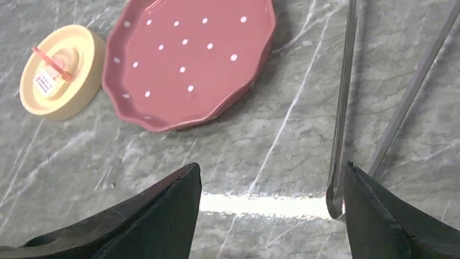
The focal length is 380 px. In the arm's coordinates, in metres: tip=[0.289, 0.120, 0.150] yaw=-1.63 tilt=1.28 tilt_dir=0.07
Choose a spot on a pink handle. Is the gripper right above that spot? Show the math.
Pink handle: pixel (38, 51)
Going straight down, the gripper lands at: (355, 220)
Gap right in the image ≈ -0.341 m
Gap up in the image ≈ 0.196 m
Image right, in the arm's axes = (cos(yaw), sin(yaw)) = (cos(-1.63), sin(-1.63)) = (-0.059, -0.998)
Image up, in the arm's axes = (-sin(yaw), cos(yaw)) = (0.998, -0.059)
Move = gap right * image right + gap up * image up = -0.341 * (-0.059, -0.998) + 0.196 * (0.998, -0.059) = (0.216, 0.329) m
Target = tip + move = (0.289, 0.120) + (0.216, 0.329) = (0.505, 0.449) m
Distance to move = sqrt(0.216^2 + 0.329^2) = 0.394 m
Lined up (within 0.02 m)? 0.394 >= 0.02, so no
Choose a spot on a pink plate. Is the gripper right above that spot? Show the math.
Pink plate: pixel (190, 42)
Going straight down, the gripper lands at: (355, 220)
Gap right in the image ≈ -0.152 m
Gap up in the image ≈ 0.178 m
Image right, in the arm's axes = (cos(yaw), sin(yaw)) = (cos(-1.63), sin(-1.63)) = (-0.059, -0.998)
Image up, in the arm's axes = (-sin(yaw), cos(yaw)) = (0.998, -0.059)
Move = gap right * image right + gap up * image up = -0.152 * (-0.059, -0.998) + 0.178 * (0.998, -0.059) = (0.187, 0.141) m
Target = tip + move = (0.289, 0.120) + (0.187, 0.141) = (0.476, 0.261) m
Distance to move = sqrt(0.187^2 + 0.141^2) = 0.234 m
Lined up (within 0.02 m)? 0.234 >= 0.02, so no
